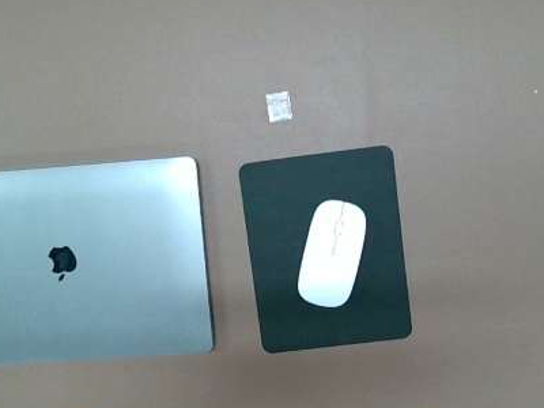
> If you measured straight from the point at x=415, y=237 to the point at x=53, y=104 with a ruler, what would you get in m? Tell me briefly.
0.414 m or so.
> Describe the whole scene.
A closed silver laptop with a dark apple logo lies partly in view on the left of a plain brownish surface. To its right, a white computer mouse rests on a dark rectangular mat with rounded corners. A small, shiny whitish square lies above the mat.
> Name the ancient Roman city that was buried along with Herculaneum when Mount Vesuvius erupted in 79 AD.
The city was Pompeii.
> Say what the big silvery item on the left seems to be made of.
It seems to be made of metal.
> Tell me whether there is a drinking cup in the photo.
No, there is no drinking cup in the photo.
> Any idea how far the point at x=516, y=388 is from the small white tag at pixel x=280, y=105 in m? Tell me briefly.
~0.399 m
